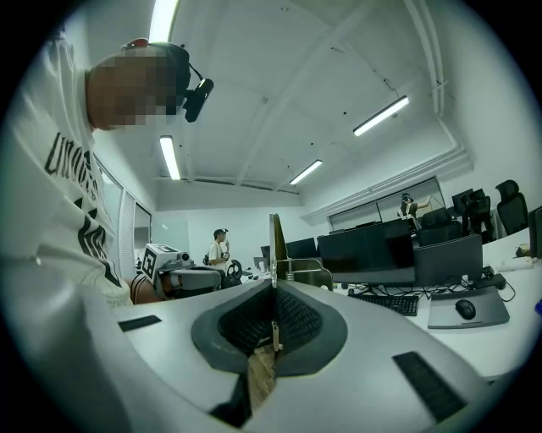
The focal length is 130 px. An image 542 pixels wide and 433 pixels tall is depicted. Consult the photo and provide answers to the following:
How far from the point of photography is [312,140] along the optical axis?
9.200 ft

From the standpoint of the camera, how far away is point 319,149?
3.106 meters

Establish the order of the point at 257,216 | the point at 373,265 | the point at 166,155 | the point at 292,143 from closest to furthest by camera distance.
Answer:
1. the point at 373,265
2. the point at 166,155
3. the point at 292,143
4. the point at 257,216

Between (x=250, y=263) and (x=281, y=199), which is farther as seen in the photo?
(x=281, y=199)

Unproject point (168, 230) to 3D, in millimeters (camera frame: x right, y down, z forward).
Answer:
(-2651, 340, 2734)

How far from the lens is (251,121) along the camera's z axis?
7.020 ft

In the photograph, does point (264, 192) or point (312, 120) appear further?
point (264, 192)

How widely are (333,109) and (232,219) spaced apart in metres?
3.674

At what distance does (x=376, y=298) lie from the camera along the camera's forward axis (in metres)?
0.541

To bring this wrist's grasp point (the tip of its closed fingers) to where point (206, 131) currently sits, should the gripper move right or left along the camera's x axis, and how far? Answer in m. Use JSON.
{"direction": "left", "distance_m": 1.351}

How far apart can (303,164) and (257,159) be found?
147.8 cm

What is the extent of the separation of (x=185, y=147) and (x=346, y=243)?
3220mm

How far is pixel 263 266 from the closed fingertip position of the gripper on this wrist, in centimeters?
222.6

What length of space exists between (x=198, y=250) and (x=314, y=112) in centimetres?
409.9

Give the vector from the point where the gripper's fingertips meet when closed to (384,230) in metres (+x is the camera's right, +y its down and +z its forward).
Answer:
(0.614, 0.019, 0.455)

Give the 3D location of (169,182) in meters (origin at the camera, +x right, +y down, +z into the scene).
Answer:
(-2.996, -1.019, 3.065)

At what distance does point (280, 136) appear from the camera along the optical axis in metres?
2.598

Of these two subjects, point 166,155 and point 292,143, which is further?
point 292,143

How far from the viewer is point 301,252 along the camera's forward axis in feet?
5.454

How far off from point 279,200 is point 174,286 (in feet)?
15.329

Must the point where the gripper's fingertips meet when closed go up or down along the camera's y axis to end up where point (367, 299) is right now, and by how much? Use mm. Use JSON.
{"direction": "down", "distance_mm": 435}

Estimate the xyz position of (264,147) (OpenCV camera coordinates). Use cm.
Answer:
(-19.9, -169.8, 288.3)

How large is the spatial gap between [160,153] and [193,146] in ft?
2.744

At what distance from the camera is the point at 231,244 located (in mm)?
3438

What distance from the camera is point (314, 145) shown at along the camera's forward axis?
2.944 metres

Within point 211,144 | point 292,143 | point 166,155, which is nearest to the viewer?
point 166,155

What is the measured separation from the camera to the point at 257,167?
12.083ft
